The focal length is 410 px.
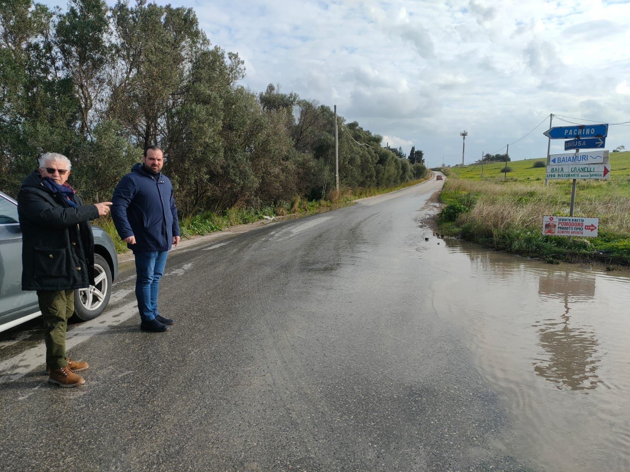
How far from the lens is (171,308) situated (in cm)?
540

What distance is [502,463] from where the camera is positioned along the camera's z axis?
2449 mm

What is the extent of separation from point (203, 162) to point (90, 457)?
507 inches

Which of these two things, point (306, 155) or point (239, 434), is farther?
point (306, 155)

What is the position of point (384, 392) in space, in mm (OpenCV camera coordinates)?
(555, 1249, 3281)

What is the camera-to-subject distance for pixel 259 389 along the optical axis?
3316 mm

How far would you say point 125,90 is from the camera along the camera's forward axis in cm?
1213

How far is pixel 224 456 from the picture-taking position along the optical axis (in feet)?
8.19

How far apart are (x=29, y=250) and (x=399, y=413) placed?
3.14 m

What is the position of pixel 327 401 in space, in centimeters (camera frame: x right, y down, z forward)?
(10, 126, 313)

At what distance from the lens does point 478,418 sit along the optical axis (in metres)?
2.93

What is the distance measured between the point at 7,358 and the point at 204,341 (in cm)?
176

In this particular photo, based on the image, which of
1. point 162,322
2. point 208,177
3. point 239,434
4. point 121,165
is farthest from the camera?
point 208,177

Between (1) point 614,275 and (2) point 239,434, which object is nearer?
(2) point 239,434

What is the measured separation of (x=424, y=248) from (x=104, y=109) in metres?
9.83

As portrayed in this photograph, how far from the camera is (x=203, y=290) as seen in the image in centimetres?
632

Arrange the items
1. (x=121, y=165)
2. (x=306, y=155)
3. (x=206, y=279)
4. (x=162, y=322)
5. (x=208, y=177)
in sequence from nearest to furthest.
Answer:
(x=162, y=322) < (x=206, y=279) < (x=121, y=165) < (x=208, y=177) < (x=306, y=155)

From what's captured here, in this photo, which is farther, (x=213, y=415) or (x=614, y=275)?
(x=614, y=275)

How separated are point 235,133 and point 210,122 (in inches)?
92.9

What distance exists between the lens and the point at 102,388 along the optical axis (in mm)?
3324

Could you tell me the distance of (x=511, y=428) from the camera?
9.23ft

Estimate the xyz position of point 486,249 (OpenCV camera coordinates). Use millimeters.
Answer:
(4327, 352, 10352)

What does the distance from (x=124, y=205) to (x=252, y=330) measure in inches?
75.2
